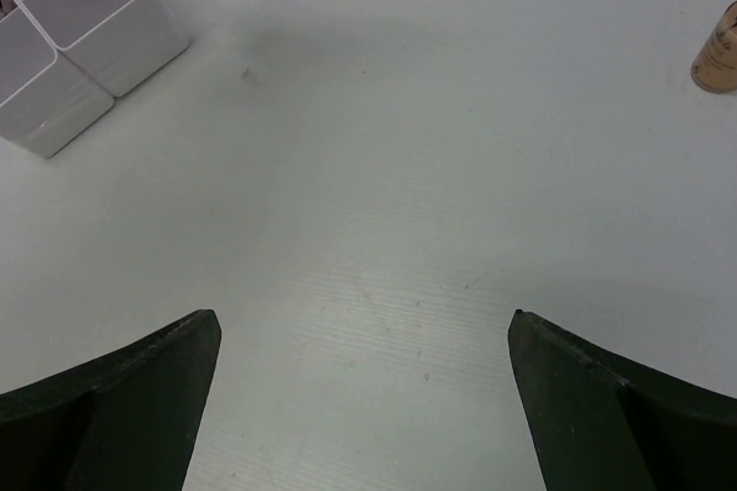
Operator: To align with the stationary gripper, must the bottle located at (728, 57) move right? (Y/N)
Robot: N
Operator: which way do i move the gripper sideways to line up with the white box located at (94, 6)?
Robot: left
